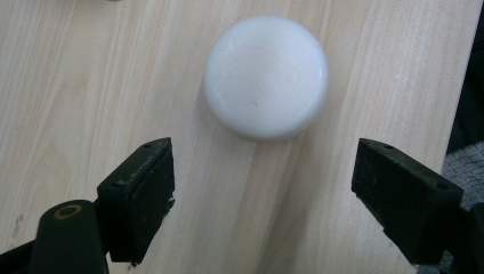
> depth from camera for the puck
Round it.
0.12m
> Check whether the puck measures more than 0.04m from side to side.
yes
